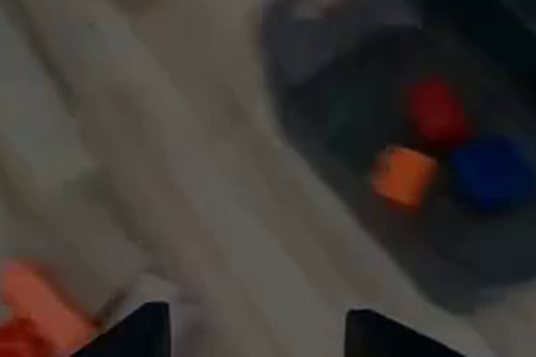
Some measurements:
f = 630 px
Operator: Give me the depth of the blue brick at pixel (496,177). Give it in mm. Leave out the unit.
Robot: 344
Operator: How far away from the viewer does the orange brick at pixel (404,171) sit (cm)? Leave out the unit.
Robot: 34.1
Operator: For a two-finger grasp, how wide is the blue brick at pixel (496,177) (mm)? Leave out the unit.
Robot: 40
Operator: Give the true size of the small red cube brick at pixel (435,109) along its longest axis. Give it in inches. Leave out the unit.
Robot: 1.6
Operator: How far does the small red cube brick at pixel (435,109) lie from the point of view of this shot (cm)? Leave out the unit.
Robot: 35.7
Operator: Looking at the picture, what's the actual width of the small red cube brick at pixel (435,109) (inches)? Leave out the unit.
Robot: 1.0
